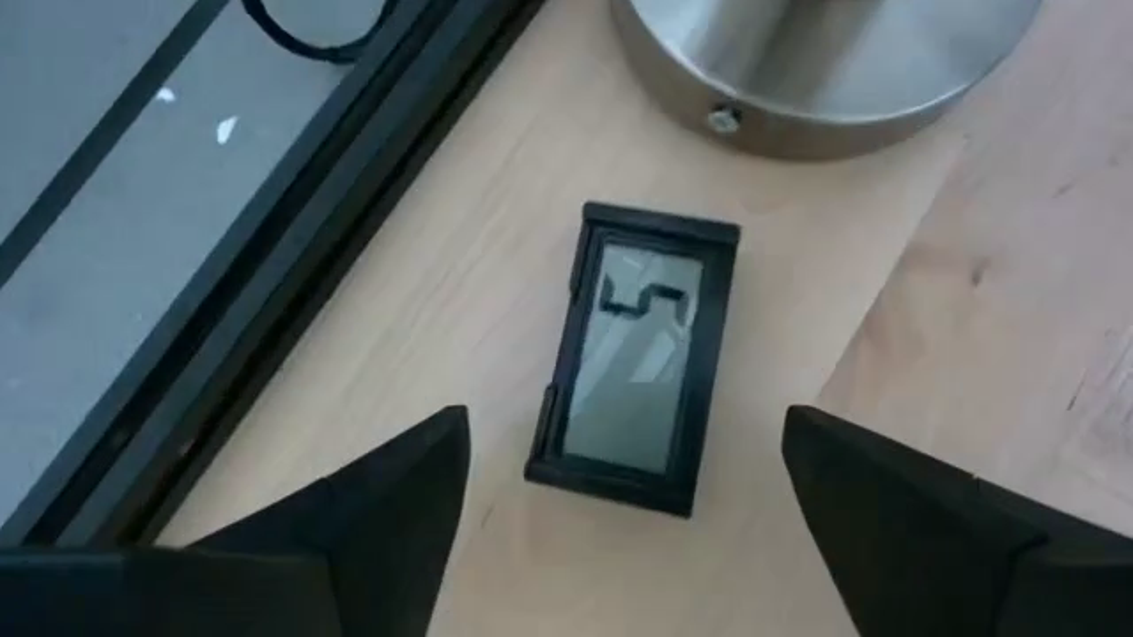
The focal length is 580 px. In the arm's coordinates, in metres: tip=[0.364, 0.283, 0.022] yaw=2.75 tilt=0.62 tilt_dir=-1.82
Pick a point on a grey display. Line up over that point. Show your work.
Grey display: pixel (632, 360)
Going straight down, the gripper lands at: (625, 429)
Error right in the image ≈ 0.002 m
Error up in the image ≈ 0.015 m
Image right, in the arm's axes = (cos(yaw), sin(yaw)) = (cos(2.75), sin(2.75)) = (-0.924, 0.382)
Image up, in the arm's axes = (-sin(yaw), cos(yaw)) = (-0.382, -0.924)
Move = error right × image right + error up × image up = 0.002 × (-0.924, 0.382) + 0.015 × (-0.382, -0.924) = (-0.008, -0.013) m
Goal = tip + move = (0.364, 0.283) + (-0.008, -0.013) = (0.356, 0.270) m
Distance to move = √((-0.008)² + (-0.013)²) = 0.015 m
Lined up already (within 0.02 m)? 0.015 < 0.02, so yes
